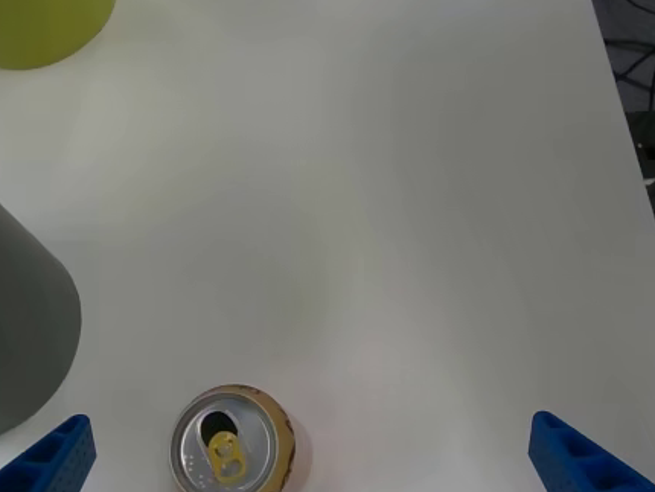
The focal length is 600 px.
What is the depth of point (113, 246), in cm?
47.6
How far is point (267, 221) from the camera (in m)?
0.471
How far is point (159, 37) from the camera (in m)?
0.545
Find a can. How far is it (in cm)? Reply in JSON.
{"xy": [223, 451], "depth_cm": 29.2}
